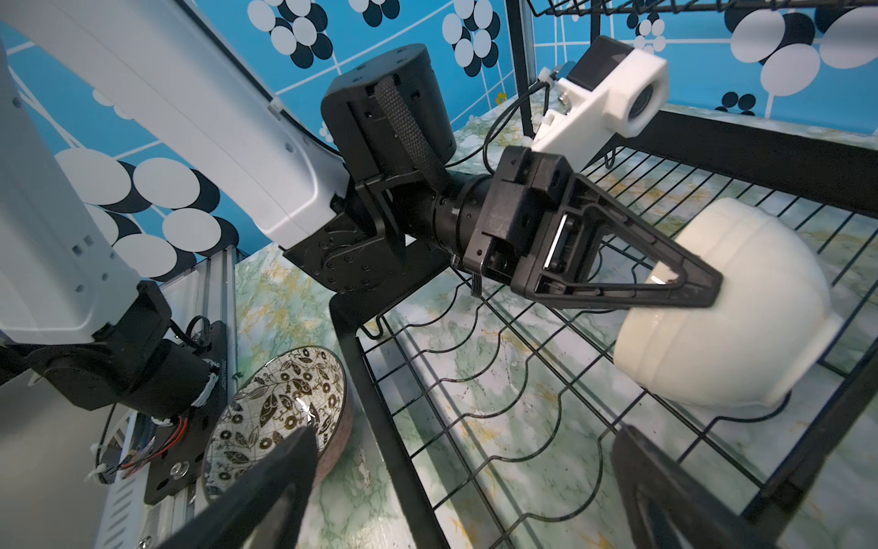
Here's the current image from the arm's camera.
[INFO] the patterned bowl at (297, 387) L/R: left
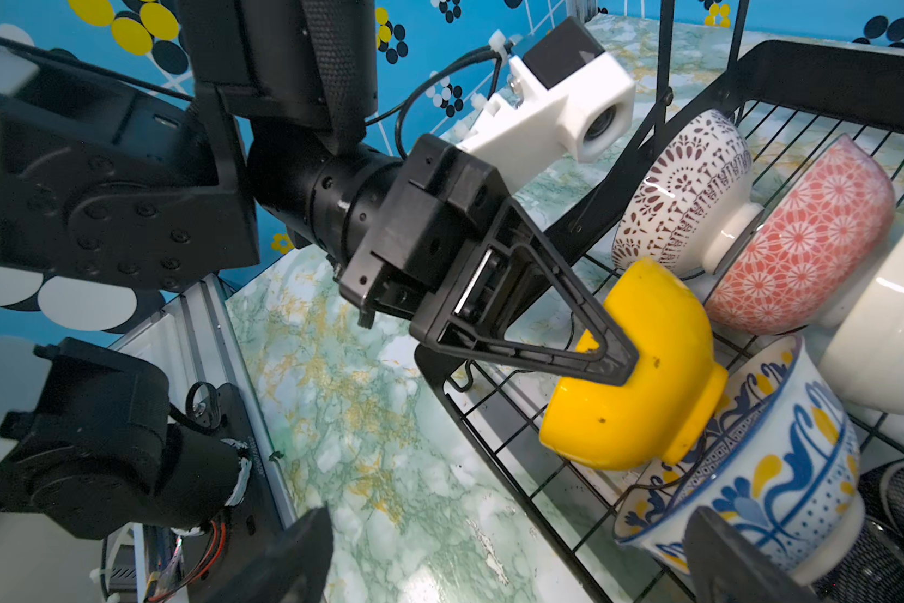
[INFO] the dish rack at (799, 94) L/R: right
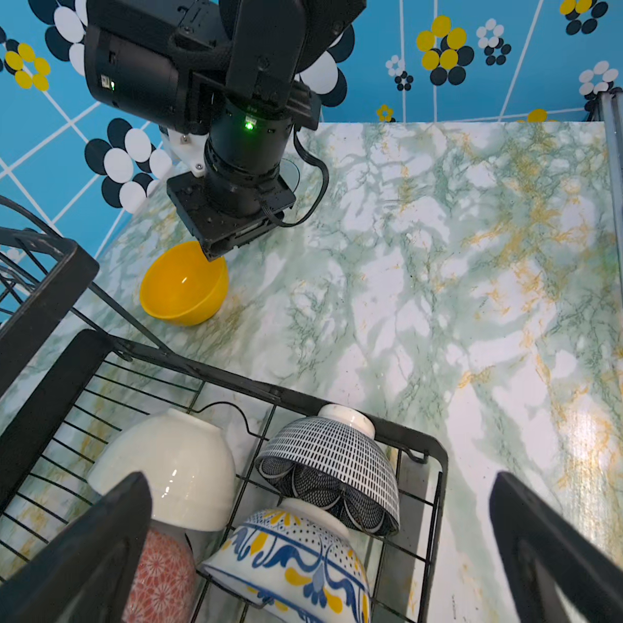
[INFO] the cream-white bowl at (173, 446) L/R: left
